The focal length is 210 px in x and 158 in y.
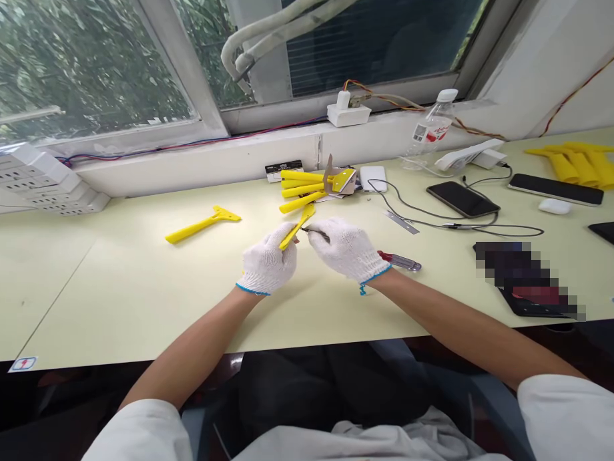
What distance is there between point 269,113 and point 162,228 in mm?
526

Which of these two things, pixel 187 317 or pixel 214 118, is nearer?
pixel 187 317

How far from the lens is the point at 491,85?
594 mm

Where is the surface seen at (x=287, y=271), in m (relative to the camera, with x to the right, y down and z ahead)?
(-0.033, 0.087, 0.332)

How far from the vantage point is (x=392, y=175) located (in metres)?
0.633

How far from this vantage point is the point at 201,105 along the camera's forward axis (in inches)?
20.36

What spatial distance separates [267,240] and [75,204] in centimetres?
69.4

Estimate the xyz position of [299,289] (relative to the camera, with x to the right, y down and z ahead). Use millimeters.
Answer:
(-16, 144, 391)

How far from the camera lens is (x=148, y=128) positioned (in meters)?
0.544

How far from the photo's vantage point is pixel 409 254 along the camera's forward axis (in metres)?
0.451

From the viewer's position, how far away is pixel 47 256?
0.459 m

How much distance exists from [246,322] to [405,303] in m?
0.256

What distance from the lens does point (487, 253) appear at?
1.437 feet

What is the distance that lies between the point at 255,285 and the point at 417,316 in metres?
0.241

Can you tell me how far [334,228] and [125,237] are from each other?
1.895 feet

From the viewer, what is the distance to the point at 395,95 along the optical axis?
1.945 ft

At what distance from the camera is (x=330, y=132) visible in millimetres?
586

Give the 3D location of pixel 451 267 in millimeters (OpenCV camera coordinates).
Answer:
(265, 93, 428)

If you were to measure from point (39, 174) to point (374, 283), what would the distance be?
0.835 metres
